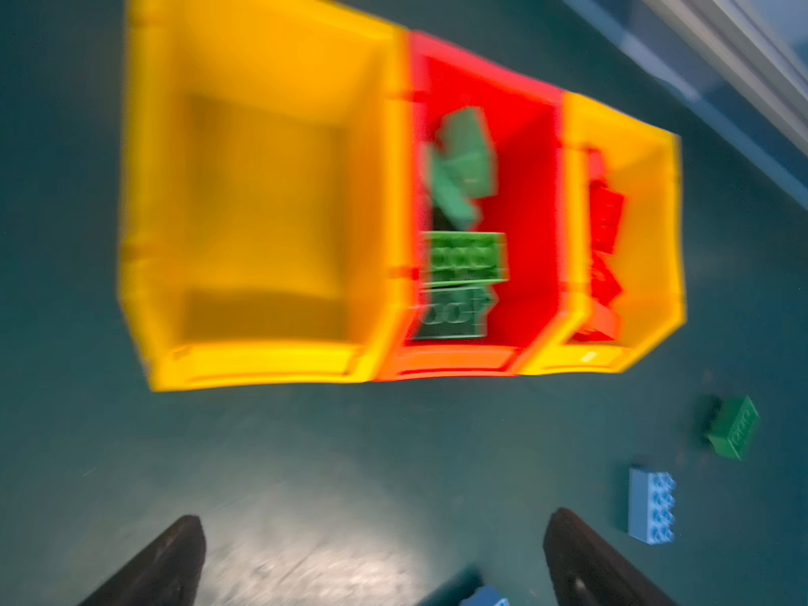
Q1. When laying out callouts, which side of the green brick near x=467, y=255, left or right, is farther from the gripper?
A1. Right

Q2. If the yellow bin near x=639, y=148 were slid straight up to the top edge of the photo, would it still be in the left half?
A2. No

